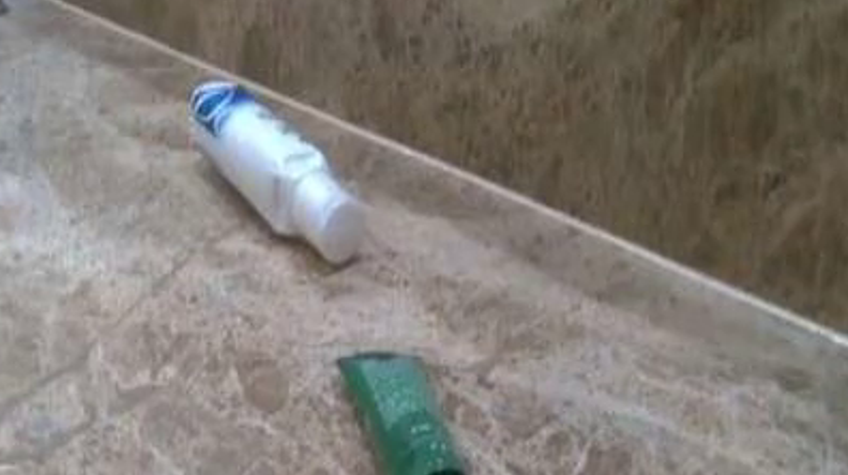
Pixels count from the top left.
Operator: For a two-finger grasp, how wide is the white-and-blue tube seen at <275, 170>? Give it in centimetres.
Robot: The white-and-blue tube seen at <275, 170>: about 4.4 centimetres.
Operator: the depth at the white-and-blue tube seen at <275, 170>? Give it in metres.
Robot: Close to 0.356 metres.
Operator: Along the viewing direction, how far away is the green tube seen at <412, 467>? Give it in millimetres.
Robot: Close to 221 millimetres.
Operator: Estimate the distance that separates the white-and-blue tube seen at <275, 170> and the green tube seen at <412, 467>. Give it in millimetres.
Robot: Best guess: 178 millimetres.
